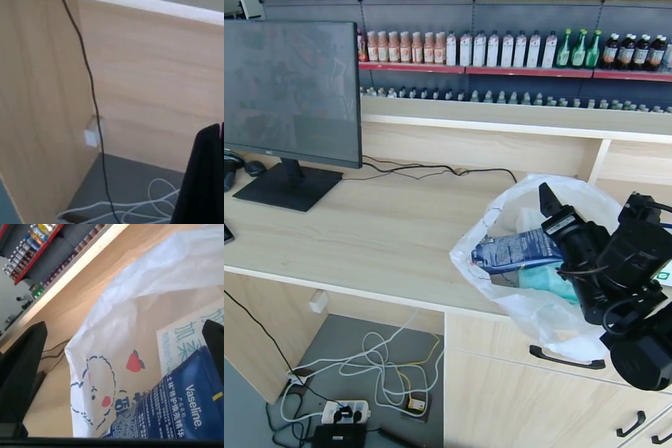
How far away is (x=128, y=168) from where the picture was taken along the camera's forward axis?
1493mm

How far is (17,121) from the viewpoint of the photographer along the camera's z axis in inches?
38.36

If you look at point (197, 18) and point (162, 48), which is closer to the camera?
point (197, 18)

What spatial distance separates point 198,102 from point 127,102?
0.841 ft

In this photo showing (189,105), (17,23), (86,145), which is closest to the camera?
(17,23)

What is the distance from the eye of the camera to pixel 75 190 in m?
1.425

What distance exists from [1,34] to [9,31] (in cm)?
2.8

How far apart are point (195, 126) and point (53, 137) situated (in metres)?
0.473

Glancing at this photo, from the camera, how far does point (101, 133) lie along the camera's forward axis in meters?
1.464

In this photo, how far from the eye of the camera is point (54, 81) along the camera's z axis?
3.622 ft

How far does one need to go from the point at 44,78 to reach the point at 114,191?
57.0 centimetres

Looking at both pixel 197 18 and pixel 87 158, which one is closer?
pixel 197 18

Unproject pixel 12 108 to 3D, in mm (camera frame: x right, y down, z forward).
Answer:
(-219, -5, 941)

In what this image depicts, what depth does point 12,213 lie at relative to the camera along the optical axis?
142.9 cm

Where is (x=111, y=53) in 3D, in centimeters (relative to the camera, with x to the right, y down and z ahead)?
(0.7, -17.9, 122.4)

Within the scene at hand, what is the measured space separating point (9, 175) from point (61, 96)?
280 millimetres

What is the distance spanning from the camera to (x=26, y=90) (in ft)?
3.203

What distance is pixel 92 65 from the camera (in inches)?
50.36

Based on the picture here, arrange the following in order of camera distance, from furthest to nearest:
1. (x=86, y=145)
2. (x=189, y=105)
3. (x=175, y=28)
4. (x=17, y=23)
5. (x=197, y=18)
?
(x=86, y=145)
(x=189, y=105)
(x=175, y=28)
(x=17, y=23)
(x=197, y=18)

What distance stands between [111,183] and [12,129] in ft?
1.938

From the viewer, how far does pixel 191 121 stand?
1283 mm

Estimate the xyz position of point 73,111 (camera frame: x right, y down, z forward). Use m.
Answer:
(-0.114, 0.003, 1.256)
